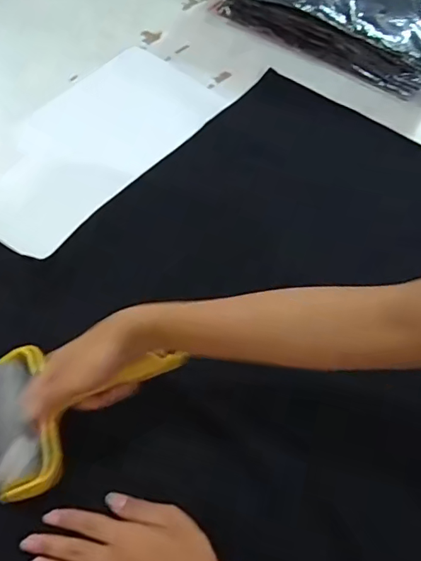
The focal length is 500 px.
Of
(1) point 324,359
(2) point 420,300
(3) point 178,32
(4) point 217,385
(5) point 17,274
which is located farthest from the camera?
(3) point 178,32

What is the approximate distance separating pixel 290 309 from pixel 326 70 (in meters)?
0.45

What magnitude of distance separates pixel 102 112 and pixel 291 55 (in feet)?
0.94

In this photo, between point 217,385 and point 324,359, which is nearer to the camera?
point 324,359

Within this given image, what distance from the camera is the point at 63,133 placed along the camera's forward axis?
665 mm

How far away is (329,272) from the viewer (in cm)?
57.4

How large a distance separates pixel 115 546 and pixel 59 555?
45mm

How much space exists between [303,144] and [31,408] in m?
0.43

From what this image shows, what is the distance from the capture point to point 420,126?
661mm

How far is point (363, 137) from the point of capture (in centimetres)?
62.2

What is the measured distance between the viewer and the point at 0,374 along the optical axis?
463mm

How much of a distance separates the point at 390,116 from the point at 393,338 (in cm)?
41.8

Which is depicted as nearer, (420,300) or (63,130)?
(420,300)

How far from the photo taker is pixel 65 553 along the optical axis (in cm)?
41.9

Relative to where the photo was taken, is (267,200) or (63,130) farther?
(63,130)

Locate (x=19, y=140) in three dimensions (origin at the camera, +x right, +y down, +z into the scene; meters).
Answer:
(-0.260, -0.190, 0.653)

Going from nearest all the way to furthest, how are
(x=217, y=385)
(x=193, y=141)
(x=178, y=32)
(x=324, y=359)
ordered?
(x=324, y=359) < (x=217, y=385) < (x=193, y=141) < (x=178, y=32)

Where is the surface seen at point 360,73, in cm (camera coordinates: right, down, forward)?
(21.0, -28.9, 67.2)

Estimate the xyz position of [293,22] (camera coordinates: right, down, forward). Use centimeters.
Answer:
(12.1, -37.4, 68.4)

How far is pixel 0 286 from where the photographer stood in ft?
1.78

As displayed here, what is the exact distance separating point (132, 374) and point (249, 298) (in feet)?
0.40

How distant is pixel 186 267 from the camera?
1.903ft

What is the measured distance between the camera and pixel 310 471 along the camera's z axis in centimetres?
45.2
